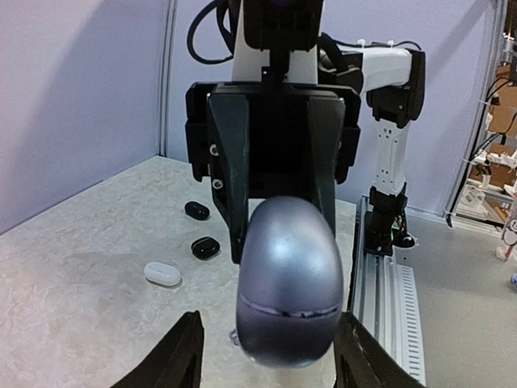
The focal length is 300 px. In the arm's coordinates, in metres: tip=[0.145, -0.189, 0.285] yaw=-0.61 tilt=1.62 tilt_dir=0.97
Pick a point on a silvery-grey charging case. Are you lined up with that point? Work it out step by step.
Silvery-grey charging case: at (289, 284)
Spot straight below the gripper: (267, 328)
Gap right in the picture ≈ -0.001 m
Gap up in the picture ≈ -0.018 m (as if seen from straight overhead; perspective puts the point's pixel above the landing spot)
Picture right, in the arm's axes = (cos(yaw), sin(yaw)) = (cos(-0.61), sin(-0.61)) = (0.820, -0.573)
Picture up, in the arm's axes = (-sin(yaw), cos(yaw)) = (0.573, 0.820)
Move = gap right * picture right + gap up * picture up = -0.001 * (0.820, -0.573) + (-0.018) * (0.573, 0.820) = (-0.011, -0.014) m
Target = tip + move = (0.145, -0.189) + (-0.011, -0.014) = (0.134, -0.203) m
Distance to move = sqrt((-0.011)^2 + (-0.014)^2) = 0.018 m
Lined up (within 0.02 m)? 0.018 < 0.02, so yes
